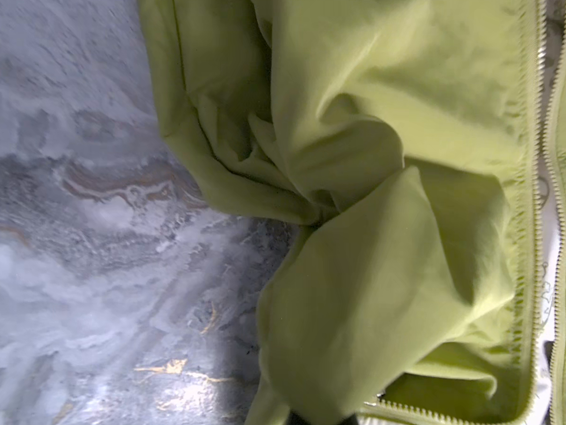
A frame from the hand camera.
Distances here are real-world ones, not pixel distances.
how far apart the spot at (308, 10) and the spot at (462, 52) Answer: roughly 4.2 in
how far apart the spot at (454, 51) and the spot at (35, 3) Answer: roughly 9.1 in
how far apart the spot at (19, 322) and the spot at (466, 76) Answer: roughly 11.0 in
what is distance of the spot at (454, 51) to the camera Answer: roughly 7.2 in
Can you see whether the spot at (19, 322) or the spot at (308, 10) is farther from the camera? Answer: the spot at (19, 322)
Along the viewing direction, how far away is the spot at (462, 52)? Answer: roughly 7.2 in
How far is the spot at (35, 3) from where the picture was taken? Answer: roughly 7.0 in
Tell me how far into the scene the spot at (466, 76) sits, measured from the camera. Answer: roughly 7.3 in
